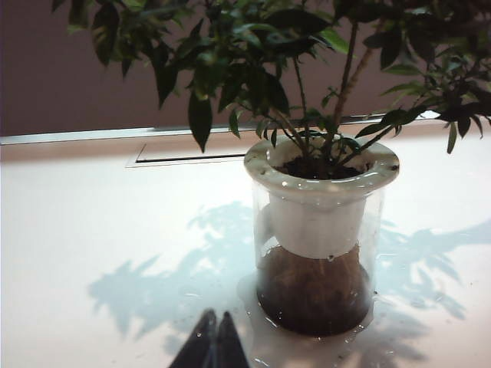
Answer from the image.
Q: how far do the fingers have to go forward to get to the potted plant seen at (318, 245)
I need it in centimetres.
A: 13.4 cm
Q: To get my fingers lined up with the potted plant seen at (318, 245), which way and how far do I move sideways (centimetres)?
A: 5.6 cm right
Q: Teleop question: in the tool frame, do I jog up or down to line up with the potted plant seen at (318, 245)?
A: down
